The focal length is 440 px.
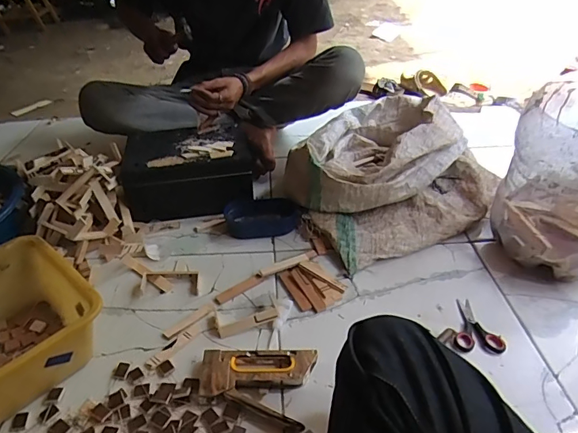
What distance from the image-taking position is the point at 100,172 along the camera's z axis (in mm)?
866

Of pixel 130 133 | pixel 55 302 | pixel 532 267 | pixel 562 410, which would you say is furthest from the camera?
pixel 130 133

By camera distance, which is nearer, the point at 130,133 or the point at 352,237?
the point at 352,237

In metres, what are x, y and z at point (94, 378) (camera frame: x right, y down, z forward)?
(-0.295, 0.245, 0.648)

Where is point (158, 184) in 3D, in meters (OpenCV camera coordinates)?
(-0.280, -0.069, 0.924)

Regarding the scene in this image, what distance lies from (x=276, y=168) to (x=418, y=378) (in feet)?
2.392

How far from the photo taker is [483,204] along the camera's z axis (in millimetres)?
941

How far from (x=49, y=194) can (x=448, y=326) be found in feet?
2.599

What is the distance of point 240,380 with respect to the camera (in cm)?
63.6

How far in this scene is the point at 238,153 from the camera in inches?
37.29

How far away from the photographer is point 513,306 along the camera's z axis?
2.542 ft

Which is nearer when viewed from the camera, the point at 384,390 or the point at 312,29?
the point at 384,390

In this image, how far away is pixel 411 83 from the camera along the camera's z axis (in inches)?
67.07

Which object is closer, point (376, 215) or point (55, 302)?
point (55, 302)

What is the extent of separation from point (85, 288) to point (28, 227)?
41.2 centimetres

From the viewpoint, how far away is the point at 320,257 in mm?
862

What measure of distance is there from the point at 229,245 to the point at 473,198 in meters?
0.522

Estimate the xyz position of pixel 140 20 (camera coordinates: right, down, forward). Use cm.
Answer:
(-38.3, -50.4, 111.0)

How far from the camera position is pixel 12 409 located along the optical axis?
59.4 cm

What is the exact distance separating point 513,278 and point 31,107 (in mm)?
2084

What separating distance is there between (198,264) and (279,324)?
0.698 ft

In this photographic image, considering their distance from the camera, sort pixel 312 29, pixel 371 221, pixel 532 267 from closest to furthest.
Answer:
pixel 532 267 → pixel 371 221 → pixel 312 29

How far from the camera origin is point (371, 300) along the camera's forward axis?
2.581 feet
